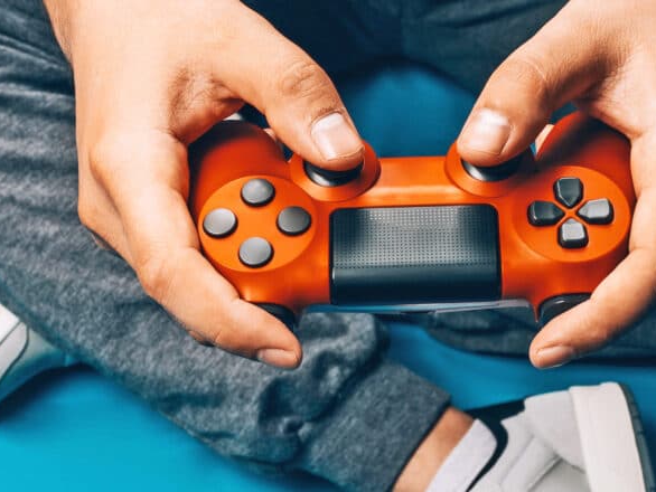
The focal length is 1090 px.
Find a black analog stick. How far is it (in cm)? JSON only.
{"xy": [331, 174], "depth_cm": 39.9}
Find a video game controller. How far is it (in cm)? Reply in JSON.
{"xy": [414, 224], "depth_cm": 39.4}
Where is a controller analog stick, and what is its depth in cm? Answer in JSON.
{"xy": [493, 170], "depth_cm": 39.8}
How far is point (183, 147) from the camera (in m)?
0.403
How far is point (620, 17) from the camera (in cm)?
41.7
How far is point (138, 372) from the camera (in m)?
0.515
